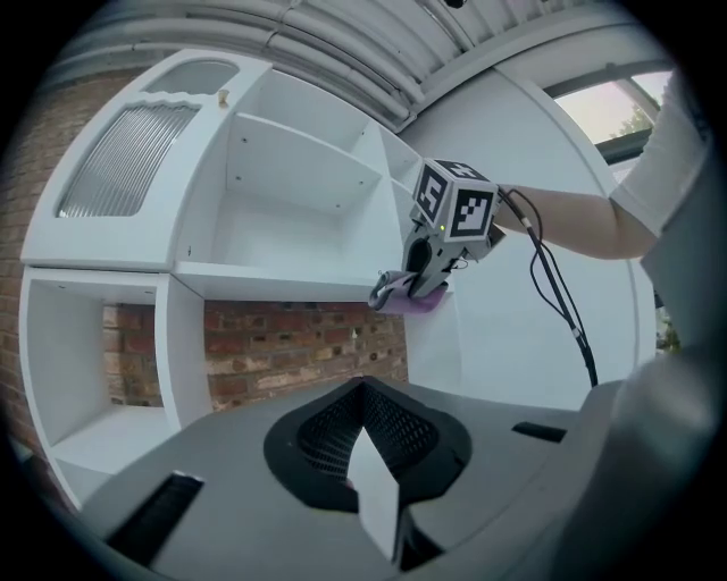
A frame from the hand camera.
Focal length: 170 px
estimated depth of the surface at (224, 221) (centimeters): 37.0
distance the surface at (389, 410) to the surface at (244, 216) (centimeters): 55.1
lens-to-surface at (377, 196) distance (centimeters): 45.4
the surface at (442, 258) ↔ the surface at (377, 196) distance (centimeters): 34.3
depth reading for the surface at (442, 258) (centimeters): 20.3
the surface at (357, 286) camera distance (centimeters): 31.9
depth order the surface at (272, 390) vs the surface at (389, 410) - farther: surface at (272, 390)
Euclidean the surface at (272, 390)–the surface at (357, 286) (centimeters): 42.4
